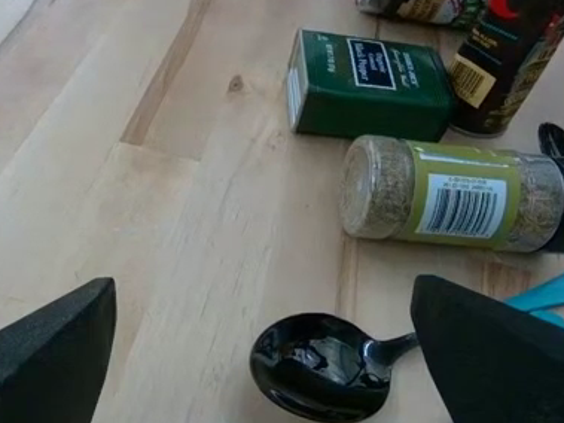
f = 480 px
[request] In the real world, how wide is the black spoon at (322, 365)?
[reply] Around 3.7 cm
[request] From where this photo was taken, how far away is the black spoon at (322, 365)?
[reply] Around 16.0 cm
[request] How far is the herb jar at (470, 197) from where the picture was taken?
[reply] Around 19.4 cm
